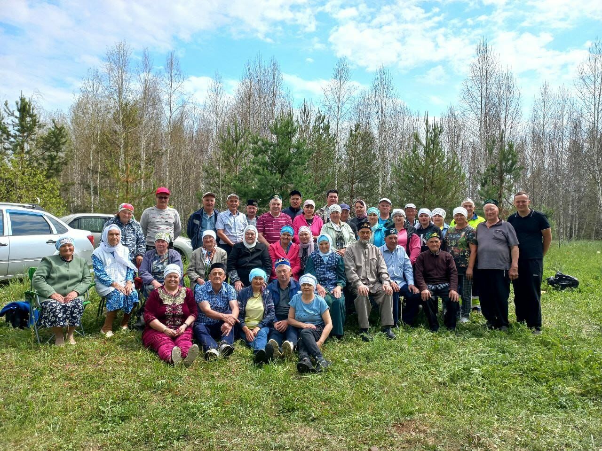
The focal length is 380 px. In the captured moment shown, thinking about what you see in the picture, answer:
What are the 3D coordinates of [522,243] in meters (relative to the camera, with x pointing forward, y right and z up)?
(5.35, 3.12, -0.25)

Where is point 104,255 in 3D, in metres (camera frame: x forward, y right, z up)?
(5.18, -2.69, -0.41)

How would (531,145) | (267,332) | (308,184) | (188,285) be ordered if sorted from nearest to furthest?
1. (267,332)
2. (188,285)
3. (308,184)
4. (531,145)

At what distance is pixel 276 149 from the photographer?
37.9 feet

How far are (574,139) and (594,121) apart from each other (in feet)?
27.9

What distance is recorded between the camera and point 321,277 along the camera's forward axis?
5.39 metres

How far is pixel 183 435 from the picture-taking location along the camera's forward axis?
298 centimetres

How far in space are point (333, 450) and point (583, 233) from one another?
38.4m

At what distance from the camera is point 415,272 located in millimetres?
5723

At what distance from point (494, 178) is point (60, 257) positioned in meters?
15.0

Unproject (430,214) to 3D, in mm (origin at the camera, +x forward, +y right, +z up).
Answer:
(6480, 2209, 189)

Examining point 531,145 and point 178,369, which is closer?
point 178,369

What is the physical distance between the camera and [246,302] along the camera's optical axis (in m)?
5.07

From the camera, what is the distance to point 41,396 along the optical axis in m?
3.49

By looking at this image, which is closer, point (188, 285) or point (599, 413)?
point (599, 413)

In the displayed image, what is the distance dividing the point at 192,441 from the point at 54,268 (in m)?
3.28

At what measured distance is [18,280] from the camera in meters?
6.82

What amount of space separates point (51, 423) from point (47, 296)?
6.83ft

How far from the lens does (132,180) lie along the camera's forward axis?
1461cm

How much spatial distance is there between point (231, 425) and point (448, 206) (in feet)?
41.9

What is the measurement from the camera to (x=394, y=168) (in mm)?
15148

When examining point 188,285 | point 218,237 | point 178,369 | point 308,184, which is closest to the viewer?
point 178,369

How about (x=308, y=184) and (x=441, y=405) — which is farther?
(x=308, y=184)
